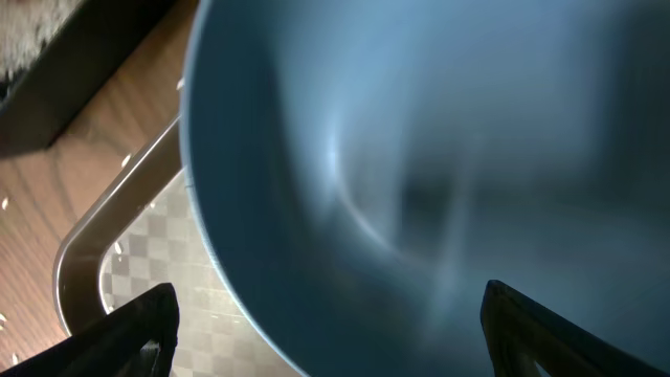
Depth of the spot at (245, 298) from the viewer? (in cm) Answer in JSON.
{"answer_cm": 12.4}
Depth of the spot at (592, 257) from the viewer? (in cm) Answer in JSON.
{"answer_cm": 13.8}
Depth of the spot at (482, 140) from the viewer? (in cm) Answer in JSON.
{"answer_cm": 14.3}
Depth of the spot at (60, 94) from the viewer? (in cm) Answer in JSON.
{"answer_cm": 16.0}
